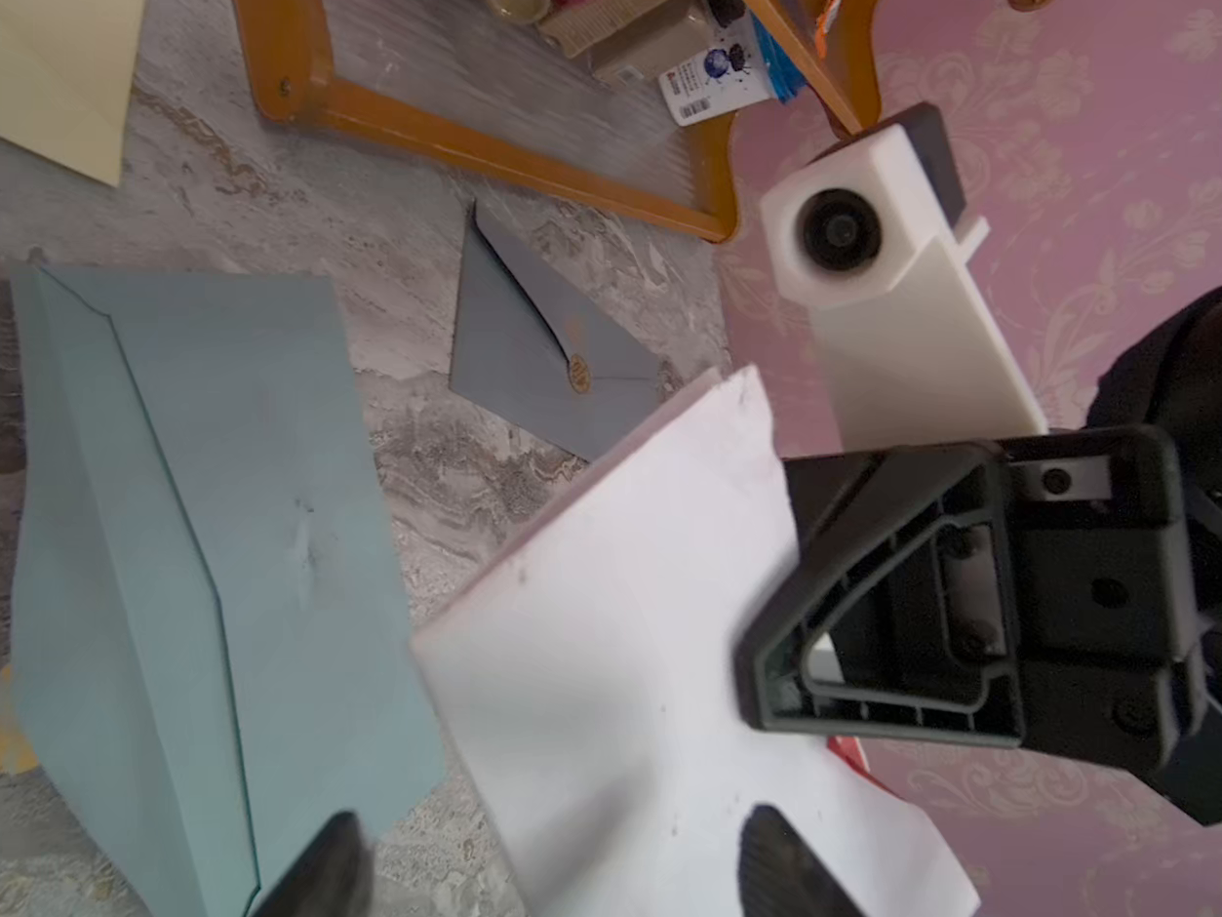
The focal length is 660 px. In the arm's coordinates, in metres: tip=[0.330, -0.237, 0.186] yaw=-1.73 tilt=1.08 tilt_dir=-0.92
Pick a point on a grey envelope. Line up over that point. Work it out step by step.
Grey envelope: pixel (547, 361)
Where the gripper would land: (528, 831)
Error right in the image ≈ 0.224 m
Error up in the image ≈ 0.181 m
Image right, in the arm's axes = (cos(yaw), sin(yaw)) = (cos(-1.73), sin(-1.73)) = (-0.159, -0.987)
Image up, in the arm's axes = (-sin(yaw), cos(yaw)) = (0.987, -0.159)
Move = error right × image right + error up × image up = 0.224 × (-0.159, -0.987) + 0.181 × (0.987, -0.159) = (0.143, -0.250) m
New position = tip + move = (0.330, -0.237) + (0.143, -0.250) = (0.473, -0.487) m
Length of the move = √(0.143² + (-0.250)²) = 0.288 m
Lined up before the move (within 0.02 m)? 0.288 ≥ 0.02, so no
